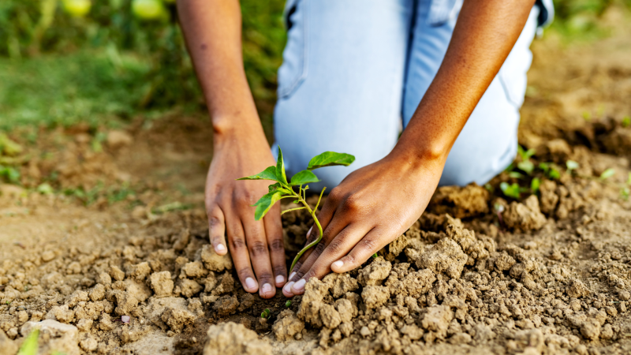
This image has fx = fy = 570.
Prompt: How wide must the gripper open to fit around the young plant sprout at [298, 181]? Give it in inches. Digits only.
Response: 4.1

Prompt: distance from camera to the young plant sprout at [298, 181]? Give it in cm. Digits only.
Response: 59.9

